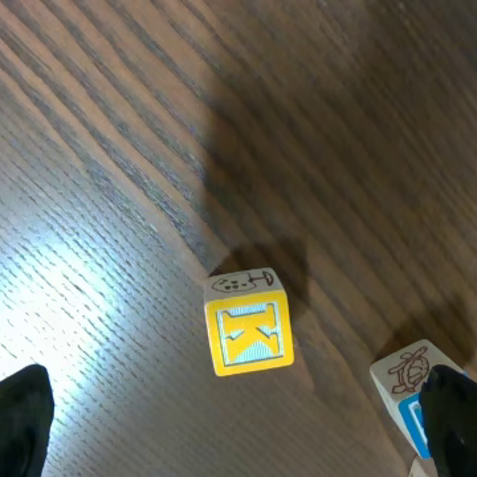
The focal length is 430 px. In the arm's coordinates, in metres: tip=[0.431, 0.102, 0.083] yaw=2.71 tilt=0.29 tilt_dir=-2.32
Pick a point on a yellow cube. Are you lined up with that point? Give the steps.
Yellow cube: at (247, 309)
Going straight down, the gripper lands at: (215, 304)
Offset right in the image: about 0.012 m
Offset up in the image: about -0.002 m
Image right, in the arm's axes = (cos(yaw), sin(yaw)) = (cos(2.71), sin(2.71)) = (-0.908, 0.418)
Image up, in the arm's axes = (-sin(yaw), cos(yaw)) = (-0.418, -0.908)
Move = offset right * image right + offset up * image up = 0.012 * (-0.908, 0.418) + (-0.002) * (-0.418, -0.908) = (-0.010, 0.007) m
New position = tip + move = (0.431, 0.102) + (-0.010, 0.007) = (0.421, 0.109) m
Length of the move = sqrt((-0.010)^2 + 0.007^2) = 0.012 m
Lined up (within 0.02 m)? 0.012 < 0.02, so yes
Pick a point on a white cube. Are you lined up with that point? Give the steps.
White cube: at (399, 371)
Going straight down, the gripper lands at: (215, 304)
Offset right in the image: about 0.080 m
Offset up in the image: about -0.037 m
Image right, in the arm's axes = (cos(yaw), sin(yaw)) = (cos(2.71), sin(2.71)) = (-0.908, 0.418)
Image up, in the arm's axes = (-sin(yaw), cos(yaw)) = (-0.418, -0.908)
Move = offset right * image right + offset up * image up = 0.080 * (-0.908, 0.418) + (-0.037) * (-0.418, -0.908) = (-0.057, 0.067) m
New position = tip + move = (0.431, 0.102) + (-0.057, 0.067) = (0.374, 0.169) m
Length of the move = sqrt((-0.057)^2 + 0.067^2) = 0.088 m
Lined up (within 0.02 m)? 0.088 >= 0.02, so no
